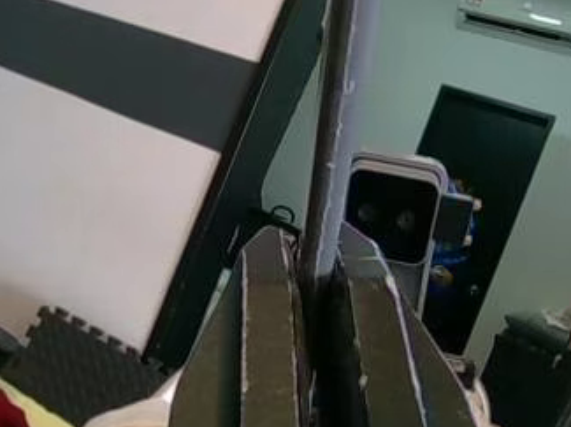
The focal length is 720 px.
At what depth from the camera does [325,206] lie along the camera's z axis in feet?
0.270

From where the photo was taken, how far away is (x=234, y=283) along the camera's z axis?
8.6cm

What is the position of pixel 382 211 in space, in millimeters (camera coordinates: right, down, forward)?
(44, -1, 331)

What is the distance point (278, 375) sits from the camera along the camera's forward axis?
7.3cm

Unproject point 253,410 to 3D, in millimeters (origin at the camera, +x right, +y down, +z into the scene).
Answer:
(-3, 18, 69)

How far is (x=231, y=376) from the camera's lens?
0.245ft

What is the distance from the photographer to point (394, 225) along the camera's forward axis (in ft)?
1.082

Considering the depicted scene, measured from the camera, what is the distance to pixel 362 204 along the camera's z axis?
0.335 metres

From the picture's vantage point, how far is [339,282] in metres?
0.085

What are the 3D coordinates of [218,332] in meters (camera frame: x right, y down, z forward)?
(-0.007, 0.013, 0.080)

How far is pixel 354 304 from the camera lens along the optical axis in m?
0.081

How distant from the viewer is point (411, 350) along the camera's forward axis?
7.8cm
